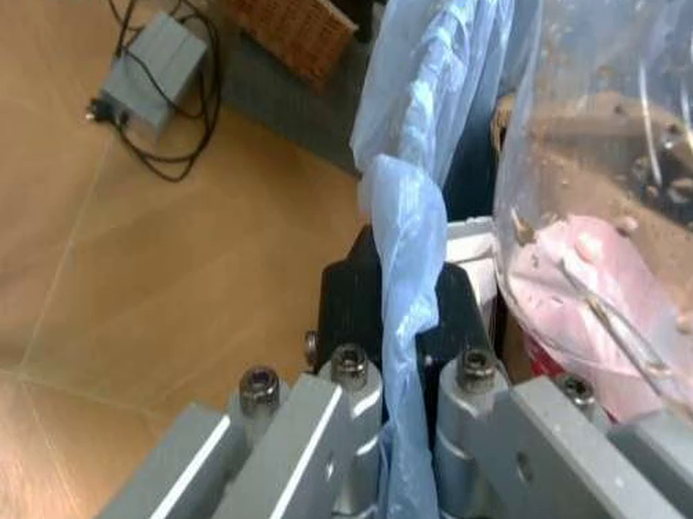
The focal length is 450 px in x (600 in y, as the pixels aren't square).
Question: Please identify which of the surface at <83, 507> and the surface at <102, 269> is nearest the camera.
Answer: The surface at <83, 507>.

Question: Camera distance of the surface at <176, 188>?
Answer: Roughly 99cm.

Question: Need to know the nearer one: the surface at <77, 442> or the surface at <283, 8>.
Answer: The surface at <77, 442>.

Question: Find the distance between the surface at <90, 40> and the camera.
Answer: Roughly 103cm.

